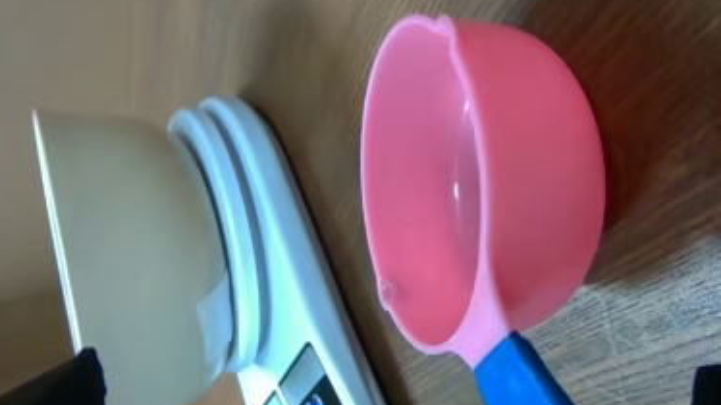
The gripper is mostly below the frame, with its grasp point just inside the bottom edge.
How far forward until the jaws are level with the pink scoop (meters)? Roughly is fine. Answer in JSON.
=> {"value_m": 0.08}
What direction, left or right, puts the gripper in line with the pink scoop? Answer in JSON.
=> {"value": "right"}
